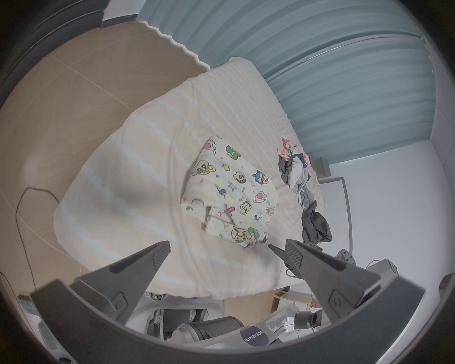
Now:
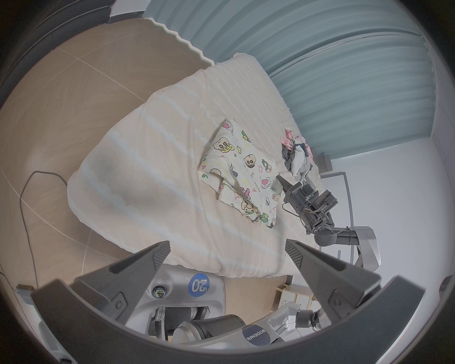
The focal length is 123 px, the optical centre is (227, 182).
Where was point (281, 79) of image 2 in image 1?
[278, 84]
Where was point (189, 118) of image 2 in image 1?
[170, 142]
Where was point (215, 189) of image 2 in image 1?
[201, 220]
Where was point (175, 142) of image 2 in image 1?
[154, 174]
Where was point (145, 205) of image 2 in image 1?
[126, 248]
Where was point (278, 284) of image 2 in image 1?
[276, 292]
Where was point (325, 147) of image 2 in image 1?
[323, 152]
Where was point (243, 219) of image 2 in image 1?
[233, 246]
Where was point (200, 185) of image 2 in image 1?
[184, 220]
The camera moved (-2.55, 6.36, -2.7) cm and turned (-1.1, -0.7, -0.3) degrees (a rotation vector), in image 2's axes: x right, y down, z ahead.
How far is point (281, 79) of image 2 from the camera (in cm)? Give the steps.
Match in image 1: (278, 84)
Lens distortion: too large to triangulate
Estimated depth ≈ 102.5 cm
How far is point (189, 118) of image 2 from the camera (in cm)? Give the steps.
Match in image 1: (170, 142)
Lens distortion: too large to triangulate
Estimated depth ≈ 26.9 cm
